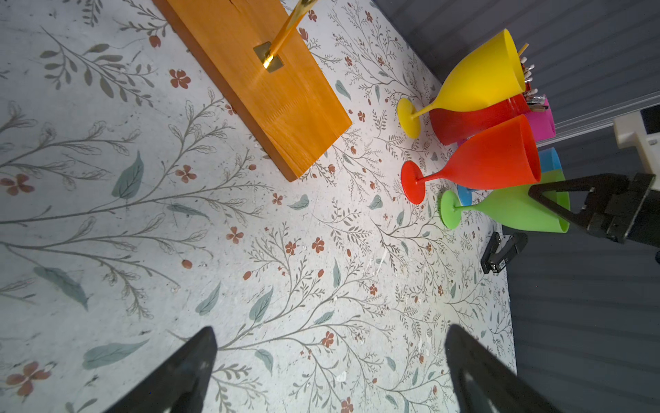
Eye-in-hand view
[request] Of the two, the spot at pixel 282,287 and the spot at pixel 153,400, which one is farther back? Tell me briefly.
[reply] The spot at pixel 282,287 is deeper.
[request] Check which of the spot at pixel 292,264 and the spot at pixel 99,213 is farther from the camera. Tell me briefly.
[reply] The spot at pixel 292,264 is the more distant one.
[request] Checking: how far is the spot at pixel 548,19 from my camera right now in mm? Tell me briefly.
[reply] About 457 millimetres from the camera.
[request] Can you tell me which is farther away, the spot at pixel 498,221 or the spot at pixel 382,311? Tell me briefly.
[reply] The spot at pixel 498,221 sits farther back.
[request] If I drew a straight line from the spot at pixel 498,221 to the spot at pixel 548,19, how long would it be in mm? Tell me briefly.
[reply] I get 403 millimetres.
